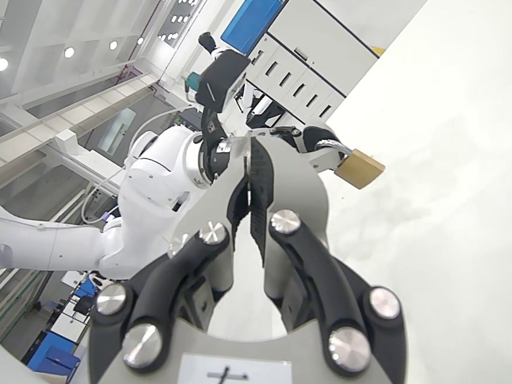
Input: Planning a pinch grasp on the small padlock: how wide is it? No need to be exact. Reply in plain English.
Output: 4 cm
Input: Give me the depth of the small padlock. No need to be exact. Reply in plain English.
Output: It's about 27 cm away.
